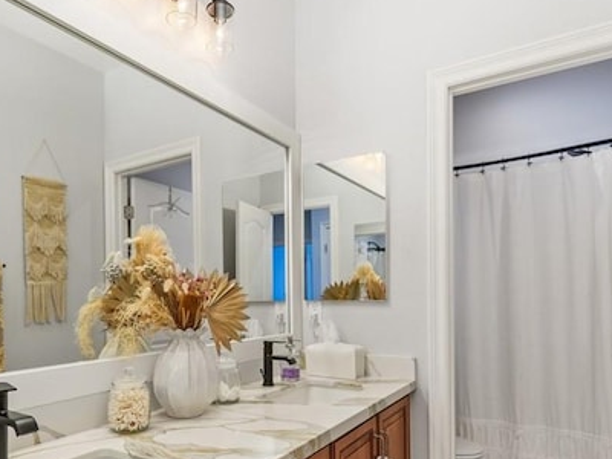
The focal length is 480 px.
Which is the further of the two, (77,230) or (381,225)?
(381,225)

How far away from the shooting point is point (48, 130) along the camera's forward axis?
48.4 inches

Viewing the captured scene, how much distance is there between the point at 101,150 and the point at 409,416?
1.62 metres

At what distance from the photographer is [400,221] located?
2167 millimetres

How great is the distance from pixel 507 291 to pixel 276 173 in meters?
1.53

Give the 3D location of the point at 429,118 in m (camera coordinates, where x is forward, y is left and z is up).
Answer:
(2.13, -0.51, 0.47)

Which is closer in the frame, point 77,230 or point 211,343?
point 77,230

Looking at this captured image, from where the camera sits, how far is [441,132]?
2101 millimetres

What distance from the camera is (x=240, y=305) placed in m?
1.49

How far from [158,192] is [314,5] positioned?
4.69 ft

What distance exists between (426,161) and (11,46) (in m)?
1.59

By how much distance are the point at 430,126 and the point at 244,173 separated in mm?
817

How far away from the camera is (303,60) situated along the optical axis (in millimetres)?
2451

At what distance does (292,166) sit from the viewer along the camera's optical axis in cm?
235

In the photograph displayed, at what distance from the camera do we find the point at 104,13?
1.38 m

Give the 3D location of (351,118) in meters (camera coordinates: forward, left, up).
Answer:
(2.32, -0.20, 0.52)

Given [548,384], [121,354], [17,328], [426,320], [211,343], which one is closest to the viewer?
[17,328]

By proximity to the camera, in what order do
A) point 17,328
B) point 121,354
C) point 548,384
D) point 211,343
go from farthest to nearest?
point 548,384
point 211,343
point 121,354
point 17,328

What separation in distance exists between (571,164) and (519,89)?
60cm

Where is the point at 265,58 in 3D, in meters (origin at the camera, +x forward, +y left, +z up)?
(2.23, 0.20, 0.78)

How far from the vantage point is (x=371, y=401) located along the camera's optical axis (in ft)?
5.43

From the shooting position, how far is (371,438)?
1.63m

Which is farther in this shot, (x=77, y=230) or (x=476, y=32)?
(x=476, y=32)
